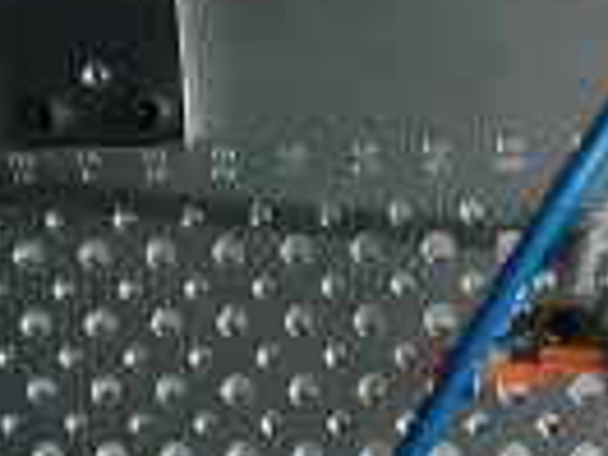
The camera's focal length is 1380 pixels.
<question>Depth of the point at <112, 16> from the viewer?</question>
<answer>391 mm</answer>
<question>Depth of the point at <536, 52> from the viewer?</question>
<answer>370 mm</answer>
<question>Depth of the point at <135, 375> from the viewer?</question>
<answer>406 mm</answer>
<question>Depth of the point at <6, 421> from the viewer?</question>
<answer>417 mm</answer>
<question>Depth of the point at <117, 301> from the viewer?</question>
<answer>404 mm</answer>
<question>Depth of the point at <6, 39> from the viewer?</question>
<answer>401 mm</answer>
